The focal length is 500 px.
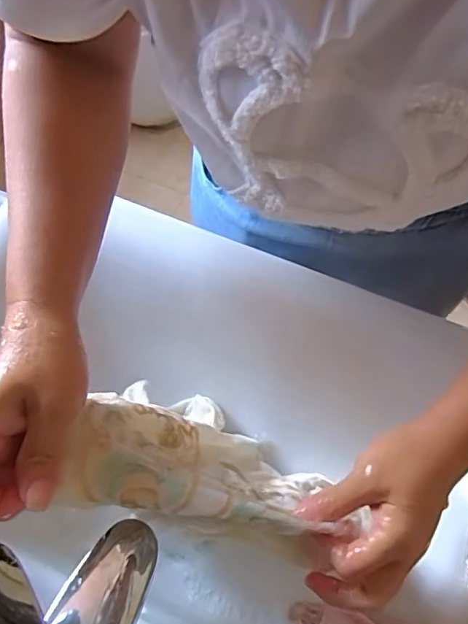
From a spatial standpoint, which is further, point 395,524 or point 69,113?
point 69,113

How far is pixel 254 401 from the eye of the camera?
55.2cm

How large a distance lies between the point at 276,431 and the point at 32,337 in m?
0.330

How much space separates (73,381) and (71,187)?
127 mm

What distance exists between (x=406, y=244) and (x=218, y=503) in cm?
25.7

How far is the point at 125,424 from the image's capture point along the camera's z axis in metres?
0.320

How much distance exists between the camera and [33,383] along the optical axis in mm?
259

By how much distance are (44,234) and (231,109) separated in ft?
0.429

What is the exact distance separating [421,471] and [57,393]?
0.212 m

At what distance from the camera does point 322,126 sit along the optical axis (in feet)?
0.835

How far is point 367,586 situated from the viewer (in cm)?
30.3

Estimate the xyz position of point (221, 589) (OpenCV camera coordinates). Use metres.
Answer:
(-0.011, 0.254, 0.444)

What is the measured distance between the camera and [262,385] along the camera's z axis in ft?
1.828

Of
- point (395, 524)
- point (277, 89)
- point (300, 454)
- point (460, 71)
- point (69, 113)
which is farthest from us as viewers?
point (300, 454)

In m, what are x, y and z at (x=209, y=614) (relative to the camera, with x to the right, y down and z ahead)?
(-0.022, 0.272, 0.435)

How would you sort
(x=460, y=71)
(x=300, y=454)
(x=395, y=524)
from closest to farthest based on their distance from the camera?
1. (x=460, y=71)
2. (x=395, y=524)
3. (x=300, y=454)

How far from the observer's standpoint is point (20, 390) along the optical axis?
0.848 ft

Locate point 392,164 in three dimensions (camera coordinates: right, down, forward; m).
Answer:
(0.079, -0.072, 0.256)

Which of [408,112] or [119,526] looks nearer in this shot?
[408,112]

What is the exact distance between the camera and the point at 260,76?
242 millimetres

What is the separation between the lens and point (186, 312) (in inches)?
21.92

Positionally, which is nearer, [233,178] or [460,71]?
[460,71]

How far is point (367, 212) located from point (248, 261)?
288mm
